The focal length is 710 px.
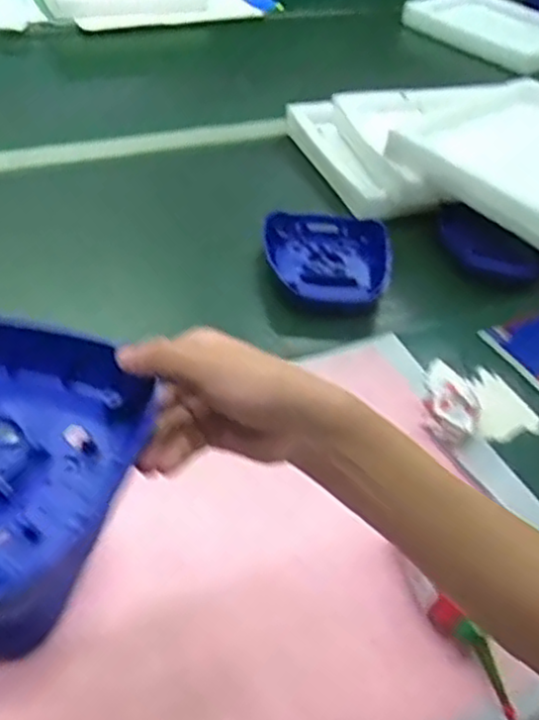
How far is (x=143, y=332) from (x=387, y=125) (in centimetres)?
56.7

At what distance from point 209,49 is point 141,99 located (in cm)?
19.8

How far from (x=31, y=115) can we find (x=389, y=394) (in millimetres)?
1096

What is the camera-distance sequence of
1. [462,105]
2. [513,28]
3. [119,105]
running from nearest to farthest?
[462,105] < [119,105] < [513,28]

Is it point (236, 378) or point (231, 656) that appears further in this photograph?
point (231, 656)

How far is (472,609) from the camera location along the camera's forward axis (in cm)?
44.7

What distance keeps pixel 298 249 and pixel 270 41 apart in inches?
34.21

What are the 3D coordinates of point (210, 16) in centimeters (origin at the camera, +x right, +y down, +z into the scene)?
(-13.5, -78.2, 155.9)

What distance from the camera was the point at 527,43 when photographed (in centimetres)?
190.5

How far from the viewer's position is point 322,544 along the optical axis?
627 mm

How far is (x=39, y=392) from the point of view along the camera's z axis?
430 millimetres

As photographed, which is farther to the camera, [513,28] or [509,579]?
[513,28]

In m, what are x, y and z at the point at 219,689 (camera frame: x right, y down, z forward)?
(-0.038, 0.247, 0.556)

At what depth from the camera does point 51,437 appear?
40.2cm

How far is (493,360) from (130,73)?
1091mm

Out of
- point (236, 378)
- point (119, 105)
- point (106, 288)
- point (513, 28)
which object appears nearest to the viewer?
point (236, 378)

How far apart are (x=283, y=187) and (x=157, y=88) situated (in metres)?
0.56

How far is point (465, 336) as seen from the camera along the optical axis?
0.90 meters

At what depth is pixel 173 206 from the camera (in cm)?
118.6

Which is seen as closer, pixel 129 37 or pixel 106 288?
pixel 106 288

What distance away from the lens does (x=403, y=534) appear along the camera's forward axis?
1.436 ft

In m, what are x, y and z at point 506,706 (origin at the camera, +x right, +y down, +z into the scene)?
(0.178, 0.258, 0.556)

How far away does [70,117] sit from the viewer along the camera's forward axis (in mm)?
1513
